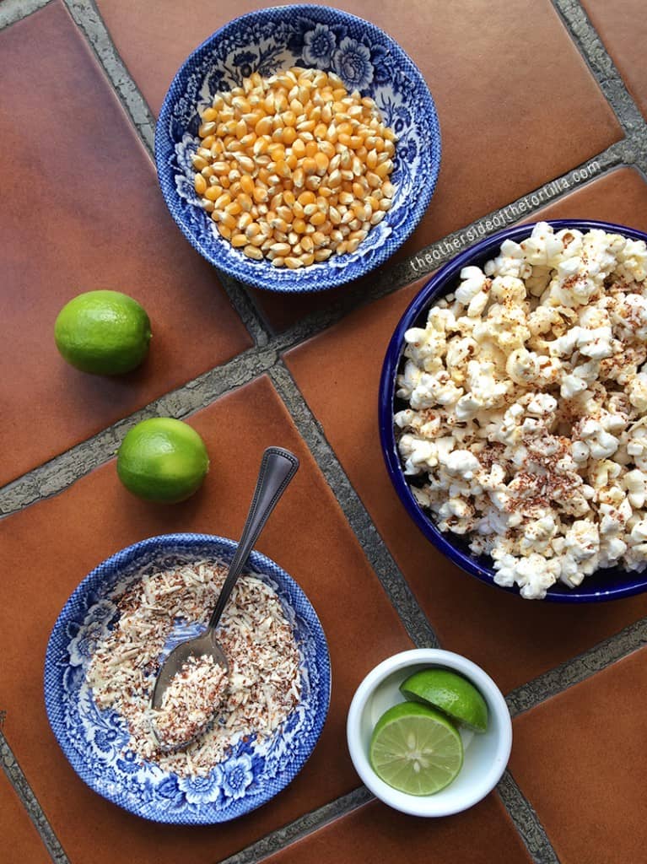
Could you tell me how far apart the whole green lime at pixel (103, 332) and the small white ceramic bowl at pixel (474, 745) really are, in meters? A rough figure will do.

~0.29 meters

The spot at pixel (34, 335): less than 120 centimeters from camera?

yep

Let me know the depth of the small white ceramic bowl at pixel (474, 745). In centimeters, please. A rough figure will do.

~64 centimeters

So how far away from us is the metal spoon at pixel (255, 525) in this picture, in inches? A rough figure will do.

~24 inches

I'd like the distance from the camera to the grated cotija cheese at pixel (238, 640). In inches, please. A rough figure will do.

~25 inches

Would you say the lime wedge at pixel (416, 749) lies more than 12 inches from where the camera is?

yep

